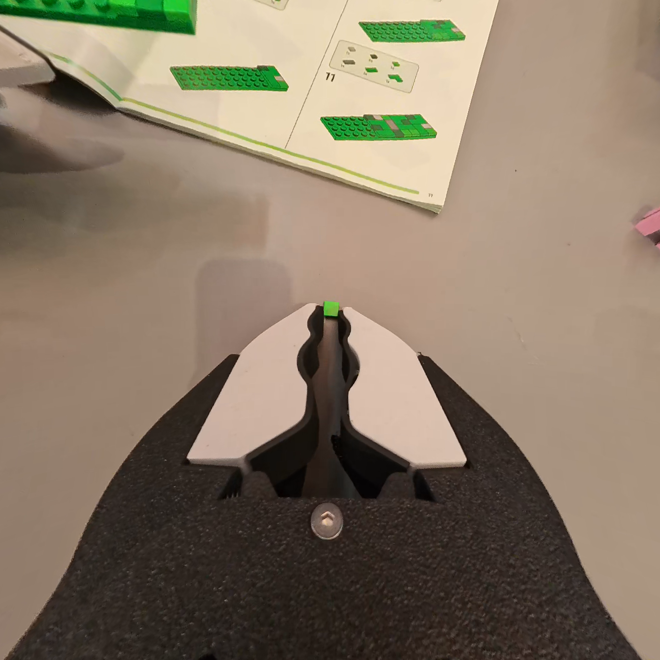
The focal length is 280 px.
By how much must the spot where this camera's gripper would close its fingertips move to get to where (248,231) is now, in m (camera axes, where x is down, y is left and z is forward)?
(-0.045, 0.046, 0.011)

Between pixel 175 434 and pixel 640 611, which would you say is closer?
pixel 175 434

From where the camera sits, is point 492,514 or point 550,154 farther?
point 550,154

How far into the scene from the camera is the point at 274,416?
73 mm

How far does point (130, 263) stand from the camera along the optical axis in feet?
0.483

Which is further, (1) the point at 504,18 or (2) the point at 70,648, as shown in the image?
(1) the point at 504,18

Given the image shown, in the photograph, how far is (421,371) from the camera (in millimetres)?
88

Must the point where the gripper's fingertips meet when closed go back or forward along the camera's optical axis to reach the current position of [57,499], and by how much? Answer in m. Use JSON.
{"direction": "back", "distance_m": 0.018}

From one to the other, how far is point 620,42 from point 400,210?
21.0 cm

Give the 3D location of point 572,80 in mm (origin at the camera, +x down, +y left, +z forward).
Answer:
(-166, -161, 184)

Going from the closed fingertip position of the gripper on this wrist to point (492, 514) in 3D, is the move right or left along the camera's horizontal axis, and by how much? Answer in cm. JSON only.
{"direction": "right", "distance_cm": 3.1}

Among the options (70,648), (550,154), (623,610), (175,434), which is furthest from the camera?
(550,154)

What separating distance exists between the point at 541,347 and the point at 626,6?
10.48 inches

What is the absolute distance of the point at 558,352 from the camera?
14.9 centimetres

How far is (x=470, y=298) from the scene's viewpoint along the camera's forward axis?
15.3cm

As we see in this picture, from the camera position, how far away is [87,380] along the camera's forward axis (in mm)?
135

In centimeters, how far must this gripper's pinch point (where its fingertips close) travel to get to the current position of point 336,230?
4.8

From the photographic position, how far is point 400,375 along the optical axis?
86 mm

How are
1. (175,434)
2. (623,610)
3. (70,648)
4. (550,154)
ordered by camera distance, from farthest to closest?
(550,154) > (623,610) > (175,434) > (70,648)

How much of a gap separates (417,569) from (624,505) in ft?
0.549

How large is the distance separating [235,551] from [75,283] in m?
0.164

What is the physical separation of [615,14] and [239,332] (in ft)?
1.120

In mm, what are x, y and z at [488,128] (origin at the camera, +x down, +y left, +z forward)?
(-127, -100, 174)

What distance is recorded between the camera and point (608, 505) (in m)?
0.136

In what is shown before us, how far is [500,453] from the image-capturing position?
0.065 m

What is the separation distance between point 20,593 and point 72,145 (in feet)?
0.727

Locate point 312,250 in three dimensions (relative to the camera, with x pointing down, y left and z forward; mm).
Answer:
(-44, 10, 154)
